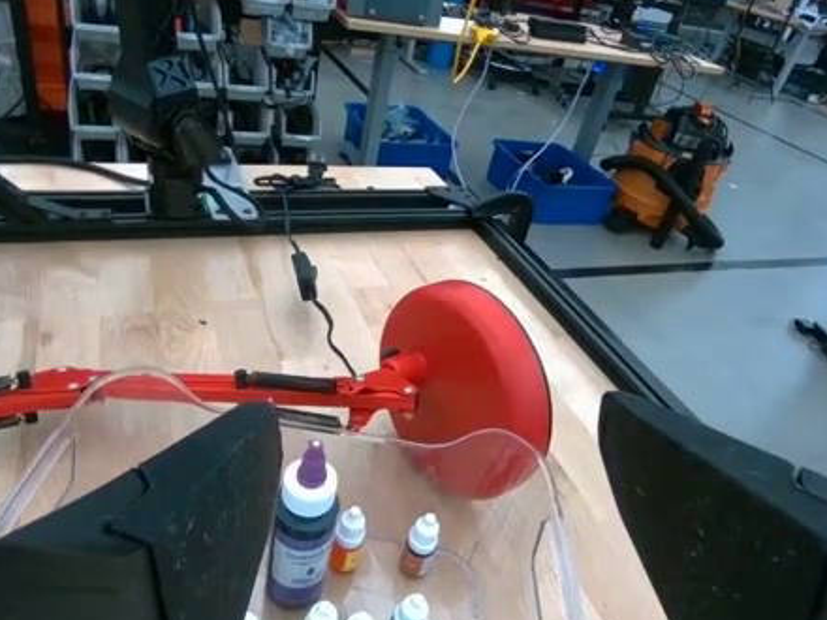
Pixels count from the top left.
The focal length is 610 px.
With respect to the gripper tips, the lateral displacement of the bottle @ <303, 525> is 2.0 inches left.
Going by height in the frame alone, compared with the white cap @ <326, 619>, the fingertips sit higher.
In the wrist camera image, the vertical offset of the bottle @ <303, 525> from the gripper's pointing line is 6.1 inches down.
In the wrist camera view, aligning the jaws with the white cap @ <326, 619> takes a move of 1.6 inches left and 8.0 inches down.
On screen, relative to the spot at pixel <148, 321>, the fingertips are lower.
